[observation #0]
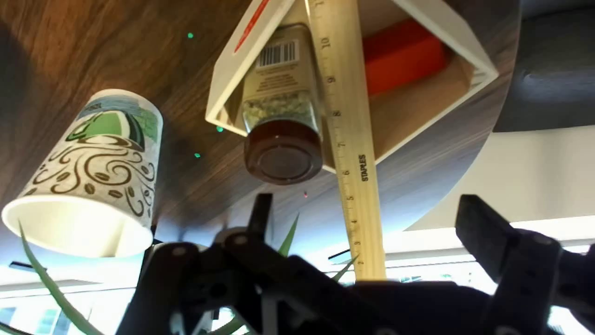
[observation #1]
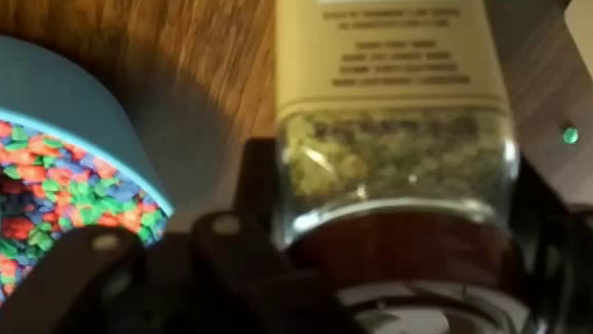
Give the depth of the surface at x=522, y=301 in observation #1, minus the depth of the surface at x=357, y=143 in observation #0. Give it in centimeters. -11
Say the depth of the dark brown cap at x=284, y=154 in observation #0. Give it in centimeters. 18
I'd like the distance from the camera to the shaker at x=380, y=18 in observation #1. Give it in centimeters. 15
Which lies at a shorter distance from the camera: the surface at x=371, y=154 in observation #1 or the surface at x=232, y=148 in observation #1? surface at x=371, y=154 in observation #1
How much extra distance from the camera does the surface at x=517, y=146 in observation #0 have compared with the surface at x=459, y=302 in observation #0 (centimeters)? 103
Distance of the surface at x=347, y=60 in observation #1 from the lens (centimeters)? 14
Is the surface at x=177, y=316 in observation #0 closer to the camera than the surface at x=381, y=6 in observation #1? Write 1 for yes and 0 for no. 1
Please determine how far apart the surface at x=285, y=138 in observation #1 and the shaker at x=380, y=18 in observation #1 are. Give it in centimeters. 3
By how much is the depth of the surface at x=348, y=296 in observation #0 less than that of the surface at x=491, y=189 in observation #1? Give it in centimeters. 6
